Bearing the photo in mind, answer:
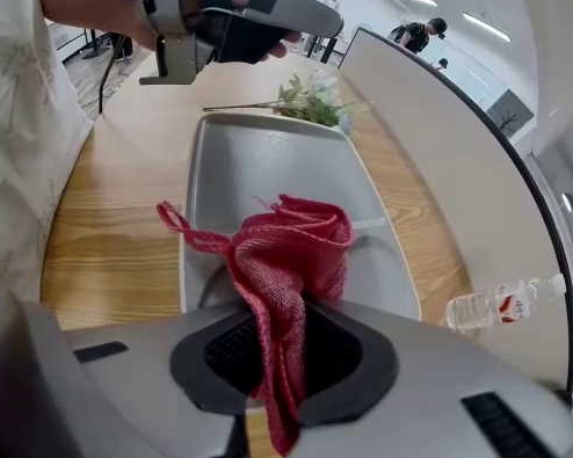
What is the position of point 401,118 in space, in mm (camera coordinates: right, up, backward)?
(395, 367, -459)

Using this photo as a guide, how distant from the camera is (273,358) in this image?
3.31 inches

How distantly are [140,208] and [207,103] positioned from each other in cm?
25.0

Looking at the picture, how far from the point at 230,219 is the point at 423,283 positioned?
0.35m

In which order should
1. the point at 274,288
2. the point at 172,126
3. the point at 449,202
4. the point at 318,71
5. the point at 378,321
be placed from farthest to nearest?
the point at 449,202, the point at 318,71, the point at 172,126, the point at 274,288, the point at 378,321

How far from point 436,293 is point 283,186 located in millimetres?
368

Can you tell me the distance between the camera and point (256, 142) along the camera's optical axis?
0.17 m

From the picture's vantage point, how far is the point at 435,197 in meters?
0.41

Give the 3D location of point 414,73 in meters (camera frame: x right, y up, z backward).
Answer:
(0.421, 0.497, -0.360)

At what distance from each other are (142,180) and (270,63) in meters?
0.59

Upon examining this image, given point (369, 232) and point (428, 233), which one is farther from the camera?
point (428, 233)

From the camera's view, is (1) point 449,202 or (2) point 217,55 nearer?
(2) point 217,55

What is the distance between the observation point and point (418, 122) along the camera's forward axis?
0.41 m

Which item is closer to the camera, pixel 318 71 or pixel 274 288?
pixel 274 288

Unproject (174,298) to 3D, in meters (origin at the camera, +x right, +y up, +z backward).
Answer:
(-0.115, -0.074, -0.161)

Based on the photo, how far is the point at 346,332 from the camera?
0.07 metres

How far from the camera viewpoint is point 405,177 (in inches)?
15.70

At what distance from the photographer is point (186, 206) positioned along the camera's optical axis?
119mm

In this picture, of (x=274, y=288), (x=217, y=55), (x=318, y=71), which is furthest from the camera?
(x=318, y=71)

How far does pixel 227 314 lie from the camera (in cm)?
8.2

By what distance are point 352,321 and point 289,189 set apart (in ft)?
0.39

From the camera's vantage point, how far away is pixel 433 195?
1.373 feet

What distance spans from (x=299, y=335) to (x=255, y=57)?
0.24 meters
